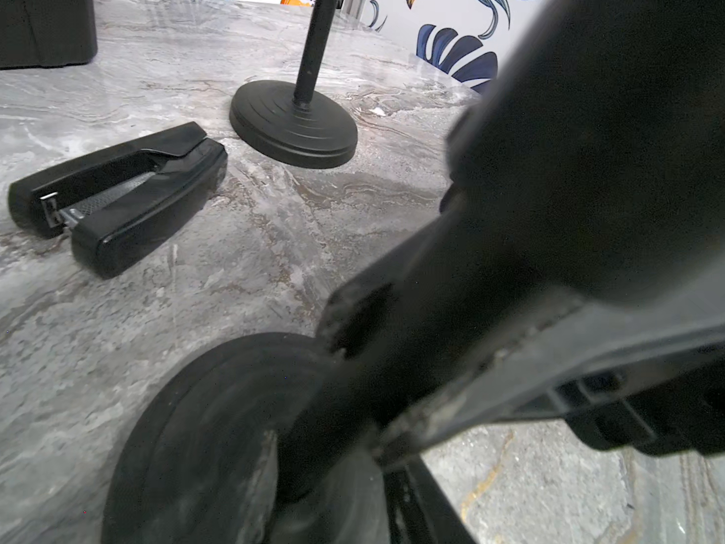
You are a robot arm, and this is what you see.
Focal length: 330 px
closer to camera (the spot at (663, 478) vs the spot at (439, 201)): spot at (663, 478)
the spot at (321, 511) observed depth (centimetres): 10.9
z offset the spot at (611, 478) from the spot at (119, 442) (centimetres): 7.3
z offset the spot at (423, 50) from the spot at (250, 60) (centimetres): 30.7
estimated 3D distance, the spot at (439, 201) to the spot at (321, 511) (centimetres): 25.2
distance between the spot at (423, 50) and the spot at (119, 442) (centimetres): 75.4
